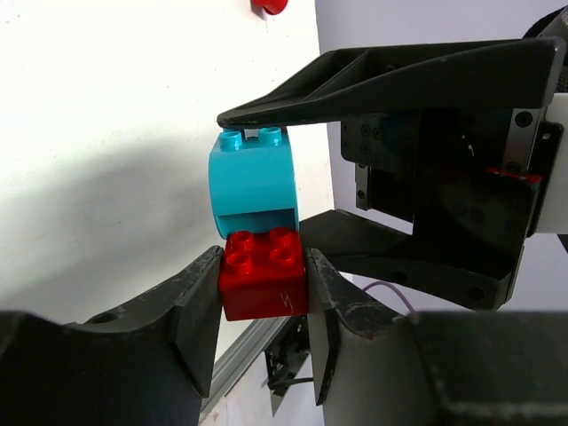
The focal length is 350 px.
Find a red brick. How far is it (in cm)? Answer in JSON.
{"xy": [264, 282], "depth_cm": 12.7}
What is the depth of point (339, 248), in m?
0.17
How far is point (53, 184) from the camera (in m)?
0.23
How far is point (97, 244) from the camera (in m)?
0.26
